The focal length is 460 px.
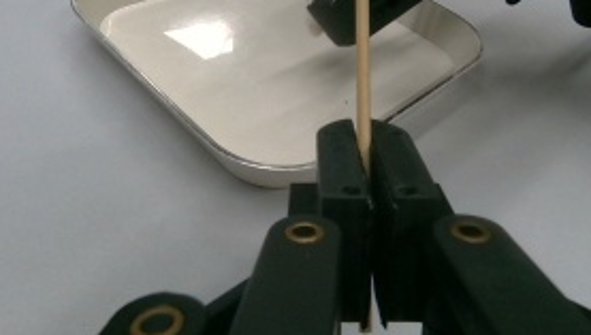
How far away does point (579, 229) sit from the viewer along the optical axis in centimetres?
17.0

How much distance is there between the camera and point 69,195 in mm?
155

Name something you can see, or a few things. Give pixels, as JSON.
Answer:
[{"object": "wooden skewer", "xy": [363, 45]}]

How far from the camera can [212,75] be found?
200 mm

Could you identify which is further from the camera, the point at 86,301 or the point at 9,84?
the point at 9,84

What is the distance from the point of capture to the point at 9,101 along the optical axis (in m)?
0.179

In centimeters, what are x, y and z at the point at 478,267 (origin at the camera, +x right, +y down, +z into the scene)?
(2.1, 1.1, 5.3)

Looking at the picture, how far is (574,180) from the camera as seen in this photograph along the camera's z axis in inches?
7.34

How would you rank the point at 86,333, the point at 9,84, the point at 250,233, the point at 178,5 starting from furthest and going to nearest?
the point at 178,5
the point at 9,84
the point at 250,233
the point at 86,333

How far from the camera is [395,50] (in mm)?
229

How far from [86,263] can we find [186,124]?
5.3cm

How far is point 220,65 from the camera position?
0.674 ft

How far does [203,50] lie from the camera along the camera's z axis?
0.211 meters

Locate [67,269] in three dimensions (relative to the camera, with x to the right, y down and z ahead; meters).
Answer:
(-0.066, 0.029, 0.138)

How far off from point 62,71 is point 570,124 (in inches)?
8.94

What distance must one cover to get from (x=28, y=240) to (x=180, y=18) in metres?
0.129

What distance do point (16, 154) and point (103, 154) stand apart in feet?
0.095
